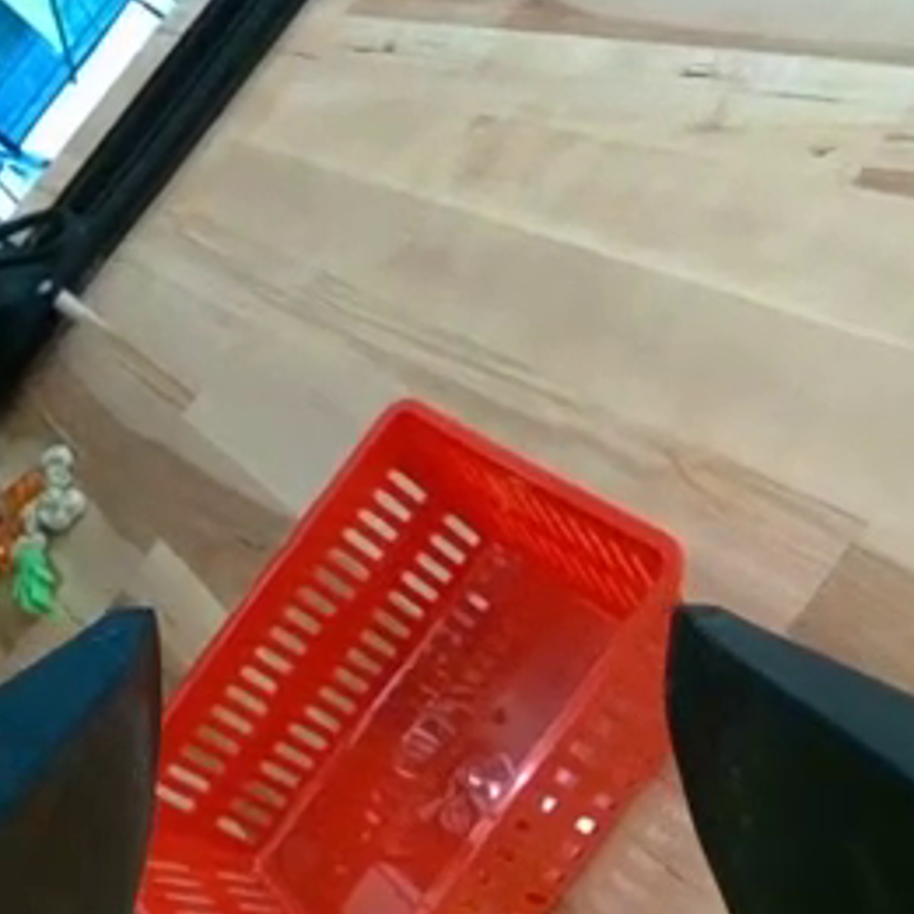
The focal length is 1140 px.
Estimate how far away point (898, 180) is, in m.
0.323
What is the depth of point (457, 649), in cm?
33.6
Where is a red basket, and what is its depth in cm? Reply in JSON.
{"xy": [414, 733], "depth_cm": 33.0}
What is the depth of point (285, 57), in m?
0.640
